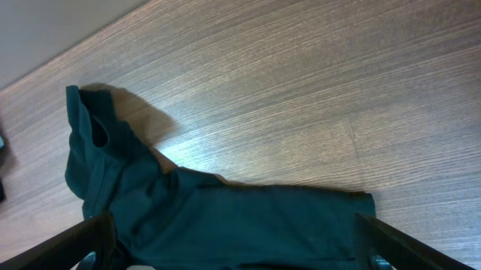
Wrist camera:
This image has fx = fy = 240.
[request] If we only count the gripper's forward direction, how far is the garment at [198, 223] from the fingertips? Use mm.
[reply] 213 millimeters.
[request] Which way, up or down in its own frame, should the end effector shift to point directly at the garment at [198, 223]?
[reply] Down.
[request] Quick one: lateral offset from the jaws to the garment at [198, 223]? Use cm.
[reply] Left: 6.4 centimeters.
